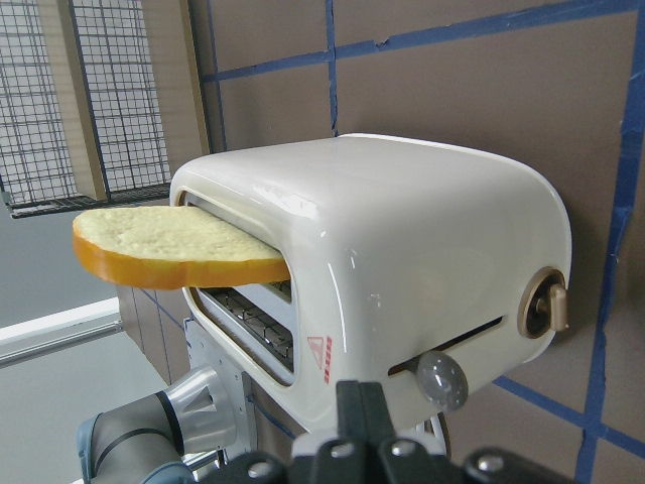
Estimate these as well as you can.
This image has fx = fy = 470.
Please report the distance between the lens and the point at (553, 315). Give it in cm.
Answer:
23.9 centimetres
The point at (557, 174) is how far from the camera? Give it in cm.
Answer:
26.8 centimetres
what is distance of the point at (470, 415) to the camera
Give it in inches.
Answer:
14.3 inches
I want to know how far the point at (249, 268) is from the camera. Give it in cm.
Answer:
22.0 centimetres
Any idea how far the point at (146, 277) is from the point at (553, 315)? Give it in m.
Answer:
0.200 metres
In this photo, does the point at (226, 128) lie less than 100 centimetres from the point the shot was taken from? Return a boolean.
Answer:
true
